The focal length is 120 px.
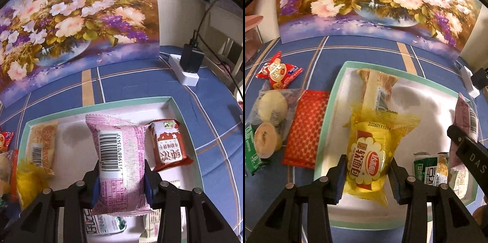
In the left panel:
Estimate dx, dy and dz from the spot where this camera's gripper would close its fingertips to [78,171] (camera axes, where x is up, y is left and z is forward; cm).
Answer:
(-2.8, 6.6, 2.9)

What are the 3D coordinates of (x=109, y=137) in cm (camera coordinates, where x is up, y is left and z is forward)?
(-1.3, 0.9, 9.4)

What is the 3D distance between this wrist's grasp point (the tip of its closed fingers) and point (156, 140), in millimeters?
58

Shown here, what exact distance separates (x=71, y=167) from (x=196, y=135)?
8.70 inches

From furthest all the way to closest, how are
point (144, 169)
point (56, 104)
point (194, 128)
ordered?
point (56, 104) → point (194, 128) → point (144, 169)

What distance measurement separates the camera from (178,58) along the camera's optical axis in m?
0.261

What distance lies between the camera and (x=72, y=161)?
0.538ft

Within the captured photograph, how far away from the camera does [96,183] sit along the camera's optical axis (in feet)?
0.253

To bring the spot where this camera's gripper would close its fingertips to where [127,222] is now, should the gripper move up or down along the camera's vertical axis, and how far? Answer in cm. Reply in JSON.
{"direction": "down", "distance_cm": 9.0}

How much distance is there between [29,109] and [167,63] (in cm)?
41.7

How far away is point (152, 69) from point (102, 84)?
0.138 meters

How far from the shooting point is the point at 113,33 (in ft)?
0.781

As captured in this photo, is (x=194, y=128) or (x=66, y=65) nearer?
(x=194, y=128)

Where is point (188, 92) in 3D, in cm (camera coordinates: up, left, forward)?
(7.2, -15.6, 23.0)

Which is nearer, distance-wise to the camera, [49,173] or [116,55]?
[49,173]

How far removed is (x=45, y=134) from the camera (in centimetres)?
15.4

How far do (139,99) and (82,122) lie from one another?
0.107 meters

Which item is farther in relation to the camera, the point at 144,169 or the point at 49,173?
the point at 49,173

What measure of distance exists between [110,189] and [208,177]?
16.9cm

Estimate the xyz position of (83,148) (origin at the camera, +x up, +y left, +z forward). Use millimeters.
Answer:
(-44, 60, 174)

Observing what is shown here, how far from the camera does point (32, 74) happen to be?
0.815ft

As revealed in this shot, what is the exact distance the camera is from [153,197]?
0.204 ft

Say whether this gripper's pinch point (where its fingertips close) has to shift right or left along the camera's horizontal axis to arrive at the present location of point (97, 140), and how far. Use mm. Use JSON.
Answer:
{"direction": "left", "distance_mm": 21}

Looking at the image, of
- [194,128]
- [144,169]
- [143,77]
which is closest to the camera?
[144,169]

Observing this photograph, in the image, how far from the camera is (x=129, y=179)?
82 mm

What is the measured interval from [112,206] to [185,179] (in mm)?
123

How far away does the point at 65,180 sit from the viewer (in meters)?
0.147
